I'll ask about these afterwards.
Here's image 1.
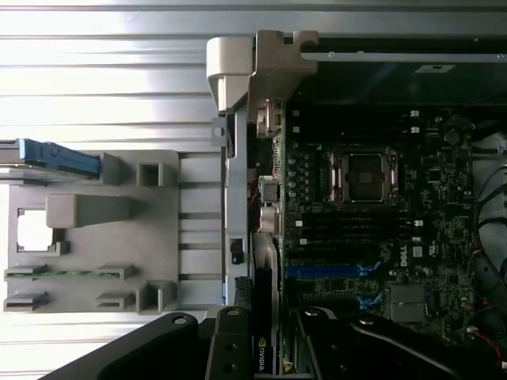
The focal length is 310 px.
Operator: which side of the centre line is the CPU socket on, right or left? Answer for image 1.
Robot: right
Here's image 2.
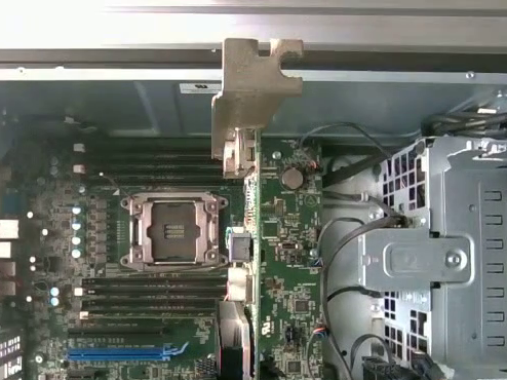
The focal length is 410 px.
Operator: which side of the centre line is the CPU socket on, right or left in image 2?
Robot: left
